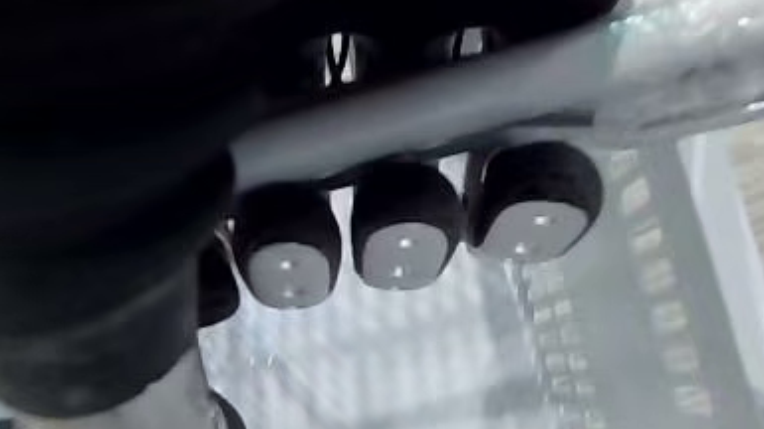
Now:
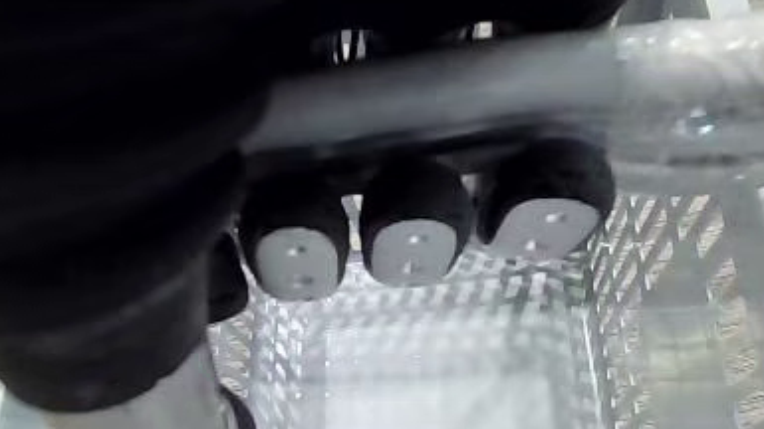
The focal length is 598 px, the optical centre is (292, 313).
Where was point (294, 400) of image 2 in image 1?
hidden
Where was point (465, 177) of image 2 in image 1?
on the gripper
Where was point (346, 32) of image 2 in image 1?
on the gripper
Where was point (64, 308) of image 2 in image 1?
on the gripper
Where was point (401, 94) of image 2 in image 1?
moved
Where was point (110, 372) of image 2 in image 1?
on the gripper
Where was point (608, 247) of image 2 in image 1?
hidden
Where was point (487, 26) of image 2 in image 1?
on the gripper
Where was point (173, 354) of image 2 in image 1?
on the gripper
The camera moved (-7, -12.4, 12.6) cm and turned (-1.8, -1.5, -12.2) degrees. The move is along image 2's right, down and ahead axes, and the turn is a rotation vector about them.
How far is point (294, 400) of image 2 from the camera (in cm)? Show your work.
In image 1: hidden, so can't triangulate
Depth by eye ≈ 39.0 cm
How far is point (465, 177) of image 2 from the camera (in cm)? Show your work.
In image 1: it moves with the camera, so can't triangulate
Depth by eye ≈ 9.3 cm
